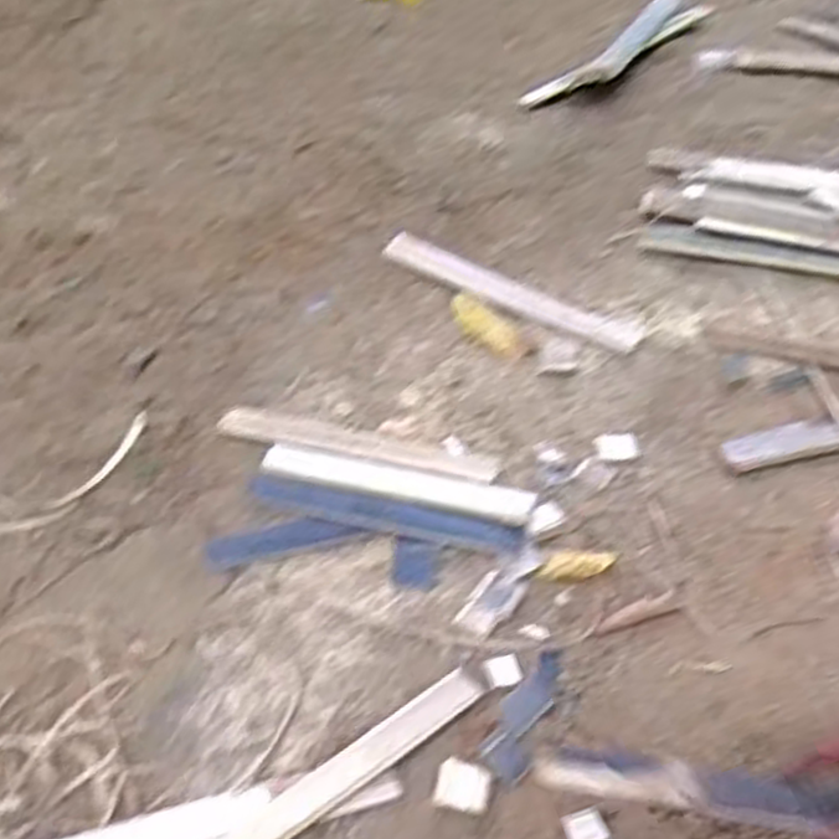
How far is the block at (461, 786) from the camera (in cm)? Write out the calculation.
Opposite edges: (436, 780), (491, 793)
Physical span ~ 3.4 cm
Apparent span = sqrt((491 - 436)**2 + (793 - 780)**2) = 57 px
Focal length ~ 920 px
Distance from the camera = focal length * physical span / apparent span = 920 * 3.4 / 57 = 54.9 cm
